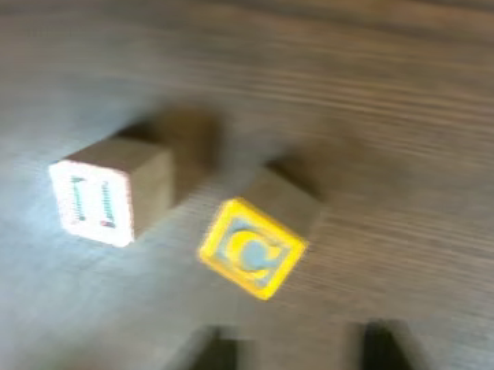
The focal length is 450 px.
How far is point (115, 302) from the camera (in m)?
0.232
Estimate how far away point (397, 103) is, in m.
0.146
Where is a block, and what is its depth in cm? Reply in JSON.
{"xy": [114, 178], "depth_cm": 15.9}
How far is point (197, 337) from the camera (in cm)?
22.3
